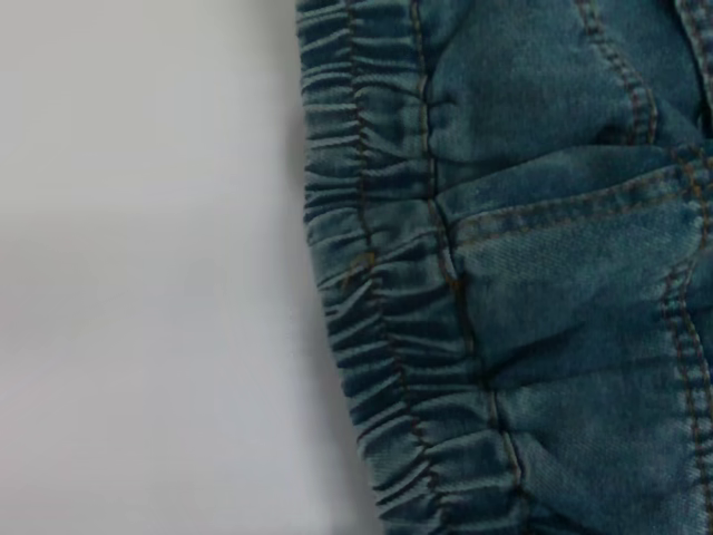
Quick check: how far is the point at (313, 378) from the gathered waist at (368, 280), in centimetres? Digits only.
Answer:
3.8
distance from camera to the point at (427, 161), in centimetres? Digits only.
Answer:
24.1
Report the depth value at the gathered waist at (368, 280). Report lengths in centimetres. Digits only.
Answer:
22.5
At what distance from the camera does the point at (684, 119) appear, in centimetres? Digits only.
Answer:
24.5
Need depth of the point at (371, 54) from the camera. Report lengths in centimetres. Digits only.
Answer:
24.9
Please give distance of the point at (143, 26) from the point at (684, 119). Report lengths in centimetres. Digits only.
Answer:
20.1
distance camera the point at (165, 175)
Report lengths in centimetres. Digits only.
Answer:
24.4
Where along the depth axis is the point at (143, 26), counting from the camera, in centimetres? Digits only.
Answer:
25.6
